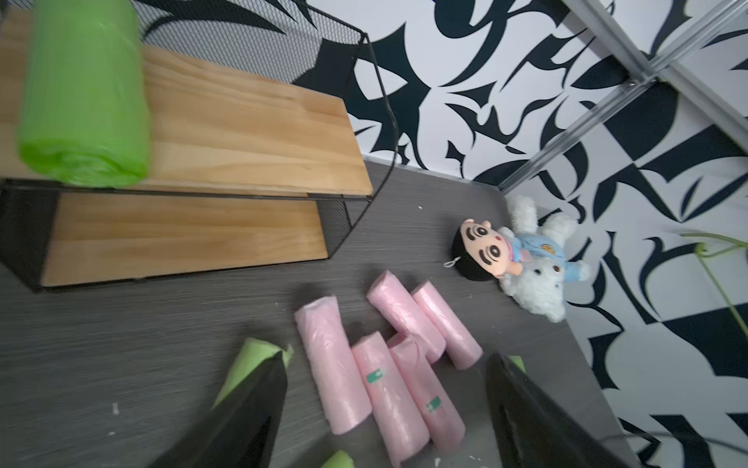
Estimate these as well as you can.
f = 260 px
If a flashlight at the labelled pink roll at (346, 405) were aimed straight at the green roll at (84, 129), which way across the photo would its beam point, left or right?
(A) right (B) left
(B)
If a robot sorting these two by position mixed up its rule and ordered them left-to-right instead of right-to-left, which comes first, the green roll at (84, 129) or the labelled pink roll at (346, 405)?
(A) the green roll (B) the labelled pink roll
(A)
